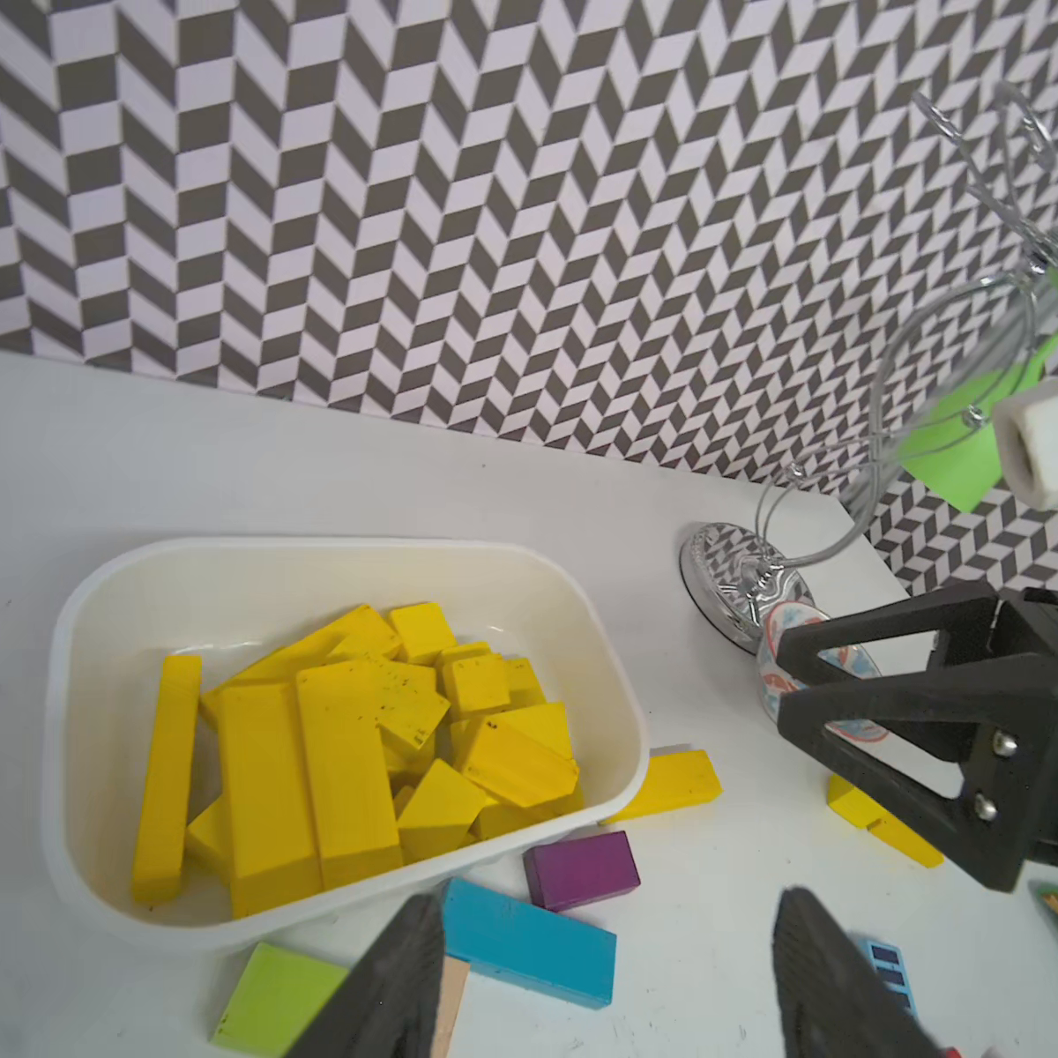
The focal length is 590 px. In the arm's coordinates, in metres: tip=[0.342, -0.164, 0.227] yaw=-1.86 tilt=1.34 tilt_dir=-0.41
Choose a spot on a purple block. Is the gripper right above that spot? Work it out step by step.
Purple block: at (583, 869)
Spot straight below the gripper: below the image
Error right in the image ≈ 0.101 m
Error up in the image ≈ 0.098 m
Image right, in the arm's axes = (cos(yaw), sin(yaw)) = (cos(-1.86), sin(-1.86)) = (-0.285, -0.958)
Image up, in the arm's axes = (-sin(yaw), cos(yaw)) = (0.958, -0.285)
Move = error right × image right + error up × image up = 0.101 × (-0.285, -0.958) + 0.098 × (0.958, -0.285) = (0.065, -0.125) m
Target = tip + move = (0.342, -0.164) + (0.065, -0.125) = (0.407, -0.289) m
Distance to move = √(0.065² + (-0.125)²) = 0.141 m
Lined up (within 0.02 m)? 0.141 ≥ 0.02, so no
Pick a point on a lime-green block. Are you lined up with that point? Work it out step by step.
Lime-green block: at (280, 994)
Spot straight below the gripper: below the image
Error right in the image ≈ -0.032 m
Error up in the image ≈ 0.029 m
Image right, in the arm's axes = (cos(yaw), sin(yaw)) = (cos(-1.86), sin(-1.86)) = (-0.285, -0.958)
Image up, in the arm's axes = (-sin(yaw), cos(yaw)) = (0.958, -0.285)
Move = error right × image right + error up × image up = -0.032 × (-0.285, -0.958) + 0.029 × (0.958, -0.285) = (0.037, 0.022) m
Target = tip + move = (0.342, -0.164) + (0.037, 0.022) = (0.379, -0.142) m
Distance to move = √(0.037² + 0.022²) = 0.043 m
Lined up (within 0.02 m)? 0.043 ≥ 0.02, so no
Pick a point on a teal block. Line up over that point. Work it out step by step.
Teal block: at (528, 940)
Spot straight below the gripper: below the image
Error right in the image ≈ 0.071 m
Error up in the image ≈ 0.062 m
Image right, in the arm's axes = (cos(yaw), sin(yaw)) = (cos(-1.86), sin(-1.86)) = (-0.285, -0.958)
Image up, in the arm's axes = (-sin(yaw), cos(yaw)) = (0.958, -0.285)
Move = error right × image right + error up × image up = 0.071 × (-0.285, -0.958) + 0.062 × (0.958, -0.285) = (0.039, -0.086) m
Target = tip + move = (0.342, -0.164) + (0.039, -0.086) = (0.381, -0.250) m
Distance to move = √(0.039² + (-0.086)²) = 0.094 m
Lined up before the move (within 0.02 m)? 0.094 ≥ 0.02, so no
